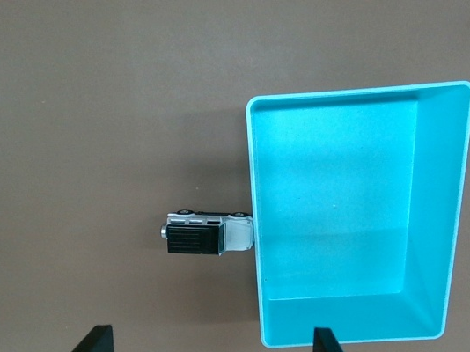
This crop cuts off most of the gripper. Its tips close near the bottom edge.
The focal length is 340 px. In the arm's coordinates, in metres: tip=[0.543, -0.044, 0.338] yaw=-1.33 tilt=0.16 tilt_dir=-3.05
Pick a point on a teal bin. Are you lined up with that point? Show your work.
Teal bin: pixel (356, 171)
Spot straight below the gripper: (234, 190)
Error right in the image: about 0.173 m
Error up in the image: about 0.028 m
Image right, in the arm's axes = (cos(yaw), sin(yaw)) = (cos(-1.33), sin(-1.33)) = (0.238, -0.971)
Image up, in the arm's axes = (-sin(yaw), cos(yaw)) = (0.971, 0.238)
Move = error right * image right + error up * image up = 0.173 * (0.238, -0.971) + 0.028 * (0.971, 0.238) = (0.068, -0.161) m
Goal = tip + move = (0.543, -0.044) + (0.068, -0.161) = (0.611, -0.205) m
Length of the move = sqrt(0.068^2 + (-0.161)^2) = 0.175 m
Lined up (within 0.02 m)? 0.175 >= 0.02, so no
